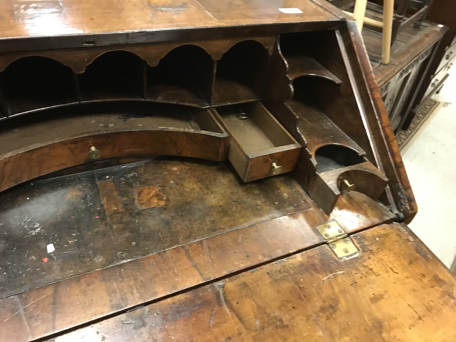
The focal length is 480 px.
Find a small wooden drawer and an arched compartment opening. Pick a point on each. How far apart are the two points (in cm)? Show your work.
Small wooden drawer: pixel (257, 141), depth ≈ 87.6 cm
Arched compartment opening: pixel (182, 77), depth ≈ 88.1 cm
Difference across the image ≈ 18.0 cm
Depth difference = 88.1 - 87.6 = 0.5 cm
Straight-line distance = √(difference across the image² + depth difference²) = √(18.0² + 0.5²) = 18.0 cm
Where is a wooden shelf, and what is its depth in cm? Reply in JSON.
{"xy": [319, 128], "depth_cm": 88.4}
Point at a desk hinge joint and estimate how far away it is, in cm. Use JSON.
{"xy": [338, 240], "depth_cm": 75.5}
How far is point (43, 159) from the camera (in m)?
0.723
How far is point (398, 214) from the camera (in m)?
0.799
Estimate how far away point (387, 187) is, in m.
0.815
